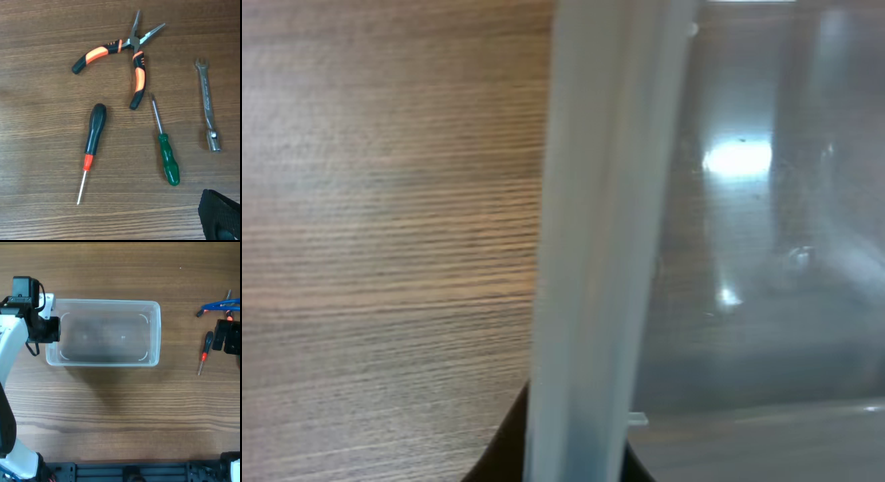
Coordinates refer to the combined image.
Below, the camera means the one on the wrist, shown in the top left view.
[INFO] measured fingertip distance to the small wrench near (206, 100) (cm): 29.5
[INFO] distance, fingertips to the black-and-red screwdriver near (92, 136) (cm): 21.7
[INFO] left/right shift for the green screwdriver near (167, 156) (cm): right by 10.2
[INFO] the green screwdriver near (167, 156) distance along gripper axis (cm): 18.3
